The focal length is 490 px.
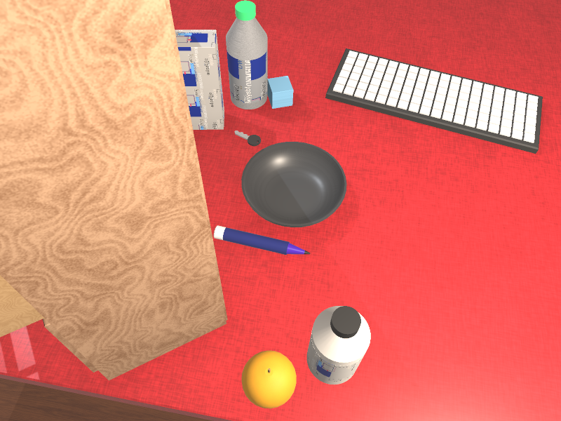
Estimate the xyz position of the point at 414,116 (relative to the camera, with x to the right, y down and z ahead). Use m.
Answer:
(0.226, -0.157, 0.819)

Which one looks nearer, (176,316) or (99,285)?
(99,285)

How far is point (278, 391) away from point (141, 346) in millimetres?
162

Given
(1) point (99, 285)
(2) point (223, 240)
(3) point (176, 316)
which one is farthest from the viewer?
(2) point (223, 240)

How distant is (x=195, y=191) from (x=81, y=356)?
0.275 m

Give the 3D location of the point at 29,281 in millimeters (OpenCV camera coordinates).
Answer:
(-189, 53, 366)

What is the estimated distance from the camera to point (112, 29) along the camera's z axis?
0.245 metres

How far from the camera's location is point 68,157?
29.4cm

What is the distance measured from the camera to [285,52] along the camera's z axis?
92.2cm

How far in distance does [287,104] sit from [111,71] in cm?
59.5

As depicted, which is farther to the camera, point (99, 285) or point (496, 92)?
point (496, 92)

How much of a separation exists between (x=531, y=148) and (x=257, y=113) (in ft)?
1.488

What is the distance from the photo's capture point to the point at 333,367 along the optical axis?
0.528 meters

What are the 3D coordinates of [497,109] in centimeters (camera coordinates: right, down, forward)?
(36.8, -17.1, 82.6)

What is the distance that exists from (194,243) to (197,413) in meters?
0.243

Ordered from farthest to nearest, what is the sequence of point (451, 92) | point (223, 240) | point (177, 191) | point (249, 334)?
point (451, 92)
point (223, 240)
point (249, 334)
point (177, 191)

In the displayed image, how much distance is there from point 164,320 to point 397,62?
62.7 cm

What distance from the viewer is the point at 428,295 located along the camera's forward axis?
653 millimetres

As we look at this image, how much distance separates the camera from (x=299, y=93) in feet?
2.824

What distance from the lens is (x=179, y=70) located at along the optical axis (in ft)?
0.950

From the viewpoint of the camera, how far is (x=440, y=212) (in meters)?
0.728

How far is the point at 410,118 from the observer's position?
32.47 inches

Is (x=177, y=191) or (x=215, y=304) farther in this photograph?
(x=215, y=304)
